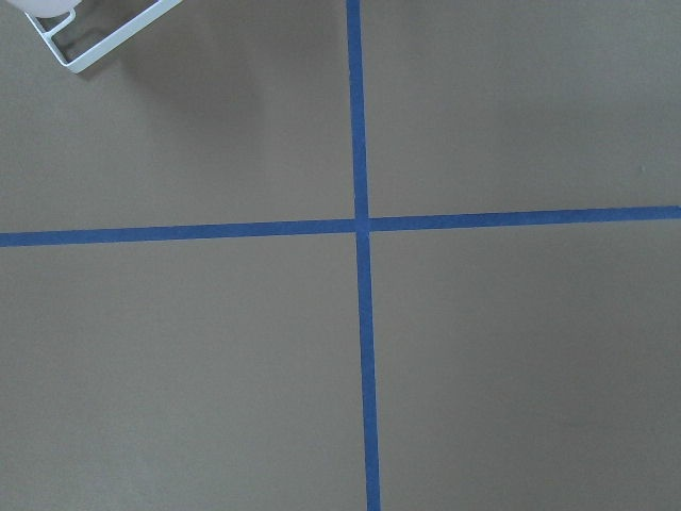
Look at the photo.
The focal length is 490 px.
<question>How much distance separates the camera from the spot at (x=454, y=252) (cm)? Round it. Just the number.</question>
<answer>36</answer>
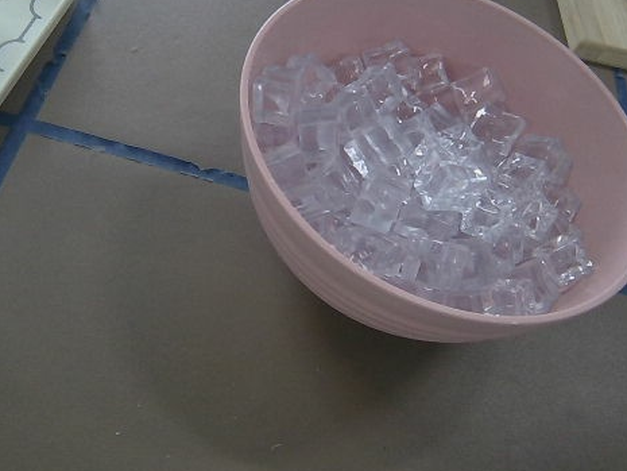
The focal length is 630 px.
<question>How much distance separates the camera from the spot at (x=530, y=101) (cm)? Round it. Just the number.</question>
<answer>37</answer>
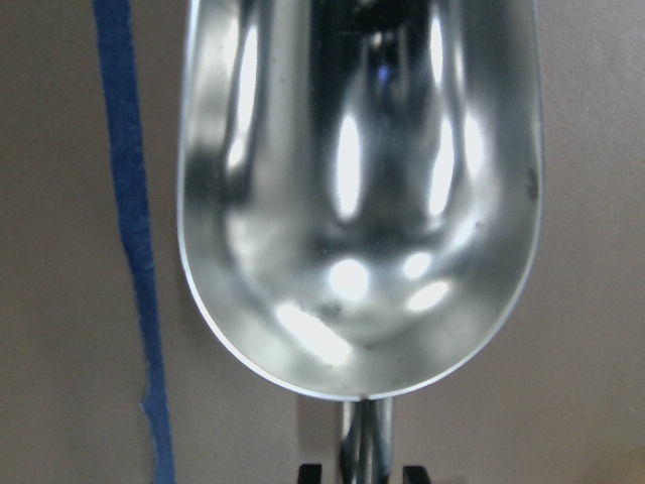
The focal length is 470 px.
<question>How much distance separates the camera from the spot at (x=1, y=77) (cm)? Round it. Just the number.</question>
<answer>13</answer>
